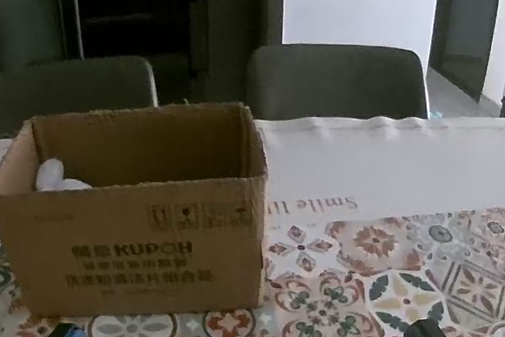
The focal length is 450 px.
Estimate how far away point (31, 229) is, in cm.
34.5
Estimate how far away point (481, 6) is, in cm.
260.7
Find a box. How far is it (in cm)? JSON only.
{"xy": [136, 243], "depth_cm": 36.3}
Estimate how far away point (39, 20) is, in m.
1.449
